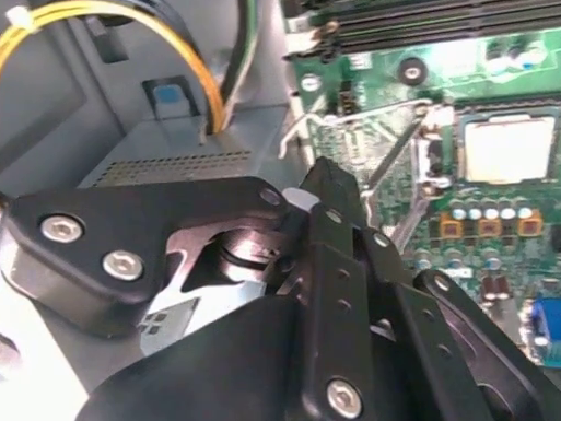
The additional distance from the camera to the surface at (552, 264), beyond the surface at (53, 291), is 5.9 inches.
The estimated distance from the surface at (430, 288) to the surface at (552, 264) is 5.8 inches.
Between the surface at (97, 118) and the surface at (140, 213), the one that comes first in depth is the surface at (140, 213).
